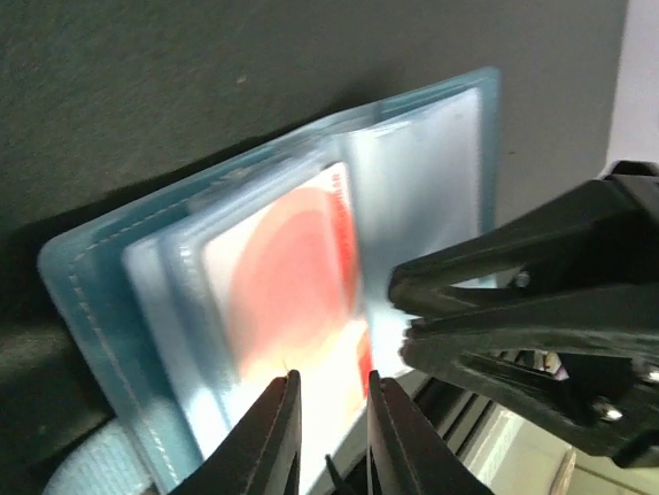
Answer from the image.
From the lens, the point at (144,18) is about 3.4 inches away.
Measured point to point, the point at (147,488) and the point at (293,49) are 4.4 inches apart.
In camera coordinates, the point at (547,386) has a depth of 5.5 inches.
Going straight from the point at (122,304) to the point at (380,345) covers 4.0 inches.
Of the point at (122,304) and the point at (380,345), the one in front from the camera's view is the point at (122,304).
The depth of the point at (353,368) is 5.8 inches.
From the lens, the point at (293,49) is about 4.7 inches away.
